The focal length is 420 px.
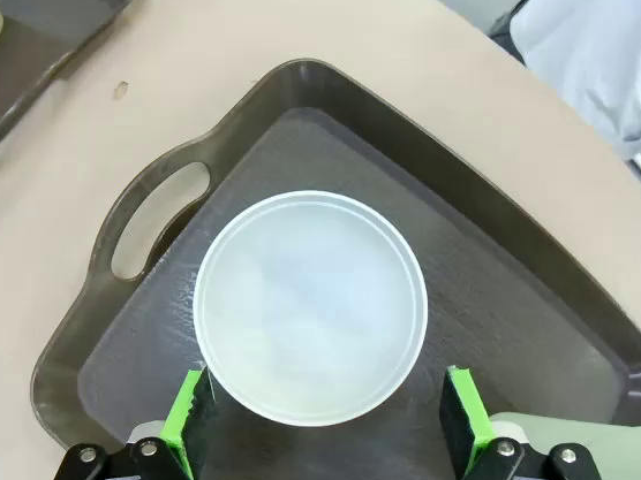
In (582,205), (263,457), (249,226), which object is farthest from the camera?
(582,205)

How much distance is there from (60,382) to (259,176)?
0.593ft

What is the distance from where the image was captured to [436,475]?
23.3 centimetres

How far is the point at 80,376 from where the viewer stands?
21.8 cm

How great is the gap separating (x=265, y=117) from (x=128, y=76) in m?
0.113

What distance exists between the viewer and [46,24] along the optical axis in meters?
0.267

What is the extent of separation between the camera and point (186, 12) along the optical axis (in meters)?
0.287

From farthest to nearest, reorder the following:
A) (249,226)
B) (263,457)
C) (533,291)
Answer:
(533,291) > (263,457) > (249,226)

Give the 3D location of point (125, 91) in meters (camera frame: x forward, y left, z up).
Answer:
(0.266, 0.140, 0.109)

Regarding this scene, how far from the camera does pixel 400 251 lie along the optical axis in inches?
8.17

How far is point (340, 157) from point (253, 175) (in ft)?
0.192

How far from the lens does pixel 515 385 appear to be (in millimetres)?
253

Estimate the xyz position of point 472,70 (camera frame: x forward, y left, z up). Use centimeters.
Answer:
(30.9, -12.4, 14.1)

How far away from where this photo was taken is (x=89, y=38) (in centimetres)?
24.9

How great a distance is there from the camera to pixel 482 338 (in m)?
0.257

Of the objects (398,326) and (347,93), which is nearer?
(398,326)

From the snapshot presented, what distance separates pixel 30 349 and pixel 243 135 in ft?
0.657

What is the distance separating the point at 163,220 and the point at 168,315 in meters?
0.060

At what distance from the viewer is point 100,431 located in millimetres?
211

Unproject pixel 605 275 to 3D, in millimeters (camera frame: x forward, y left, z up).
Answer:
(289, -236, -26)

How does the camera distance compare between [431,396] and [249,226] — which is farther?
[431,396]

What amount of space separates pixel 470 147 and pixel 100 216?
264 mm

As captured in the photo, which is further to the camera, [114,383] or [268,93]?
[268,93]
